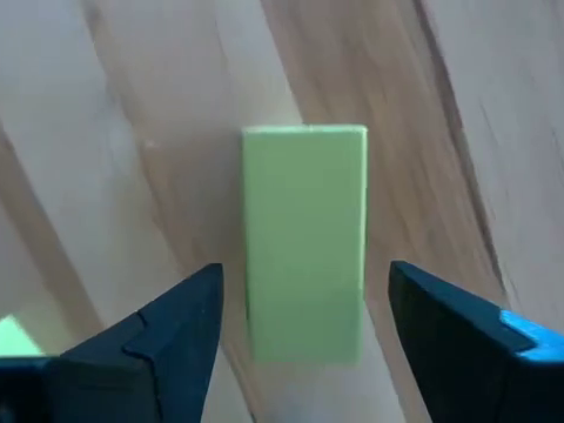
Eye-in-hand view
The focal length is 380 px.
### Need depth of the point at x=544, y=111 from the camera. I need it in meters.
0.115 m

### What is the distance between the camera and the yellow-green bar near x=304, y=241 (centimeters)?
9.3 cm

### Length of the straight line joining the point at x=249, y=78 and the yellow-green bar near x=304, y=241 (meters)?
0.053 m

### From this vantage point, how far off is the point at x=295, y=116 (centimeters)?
11.6 cm

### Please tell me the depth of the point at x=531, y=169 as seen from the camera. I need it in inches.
4.7 in

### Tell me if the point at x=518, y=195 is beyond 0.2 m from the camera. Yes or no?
no

